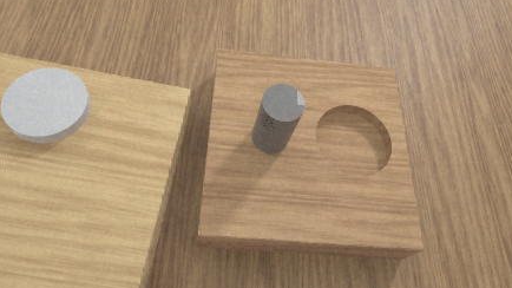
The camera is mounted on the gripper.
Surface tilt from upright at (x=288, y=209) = 90°
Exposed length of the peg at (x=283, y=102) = 4 cm
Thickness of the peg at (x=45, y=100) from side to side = 4 cm
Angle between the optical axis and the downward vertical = 26°
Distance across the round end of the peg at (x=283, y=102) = 2 cm
